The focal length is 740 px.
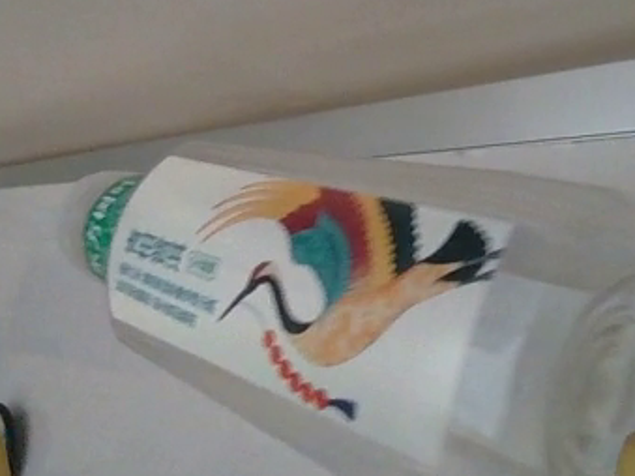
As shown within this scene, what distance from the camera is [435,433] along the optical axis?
11.3 centimetres

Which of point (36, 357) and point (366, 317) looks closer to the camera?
point (366, 317)

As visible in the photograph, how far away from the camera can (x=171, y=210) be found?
0.173 m

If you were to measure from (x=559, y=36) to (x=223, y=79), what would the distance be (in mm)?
126

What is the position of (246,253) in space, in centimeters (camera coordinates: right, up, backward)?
(-1.5, -0.3, -15.0)

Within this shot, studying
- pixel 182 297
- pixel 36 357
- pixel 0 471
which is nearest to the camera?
pixel 0 471

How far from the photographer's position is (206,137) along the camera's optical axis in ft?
1.077

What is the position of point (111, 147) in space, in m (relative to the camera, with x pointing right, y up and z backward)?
(-0.109, 0.048, -0.385)

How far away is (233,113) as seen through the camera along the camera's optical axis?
1.000 ft

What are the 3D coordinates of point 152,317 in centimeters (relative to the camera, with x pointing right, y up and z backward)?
(-3.8, -1.8, -16.9)

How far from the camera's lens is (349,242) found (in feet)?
0.438

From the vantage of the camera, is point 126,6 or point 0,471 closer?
point 0,471

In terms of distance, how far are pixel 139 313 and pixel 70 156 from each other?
27.3cm

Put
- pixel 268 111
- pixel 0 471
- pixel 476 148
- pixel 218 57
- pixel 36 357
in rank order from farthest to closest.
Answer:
pixel 36 357 → pixel 268 111 → pixel 218 57 → pixel 476 148 → pixel 0 471

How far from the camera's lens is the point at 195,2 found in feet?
0.715

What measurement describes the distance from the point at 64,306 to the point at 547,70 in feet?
0.805

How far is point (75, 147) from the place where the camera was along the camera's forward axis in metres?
0.413

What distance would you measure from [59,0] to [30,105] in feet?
0.443

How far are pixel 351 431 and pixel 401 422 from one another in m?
0.010

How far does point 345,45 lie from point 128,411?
16.0 cm

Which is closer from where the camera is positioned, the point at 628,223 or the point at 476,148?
the point at 628,223

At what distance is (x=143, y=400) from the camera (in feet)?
0.908

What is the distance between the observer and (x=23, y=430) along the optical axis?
34.2cm
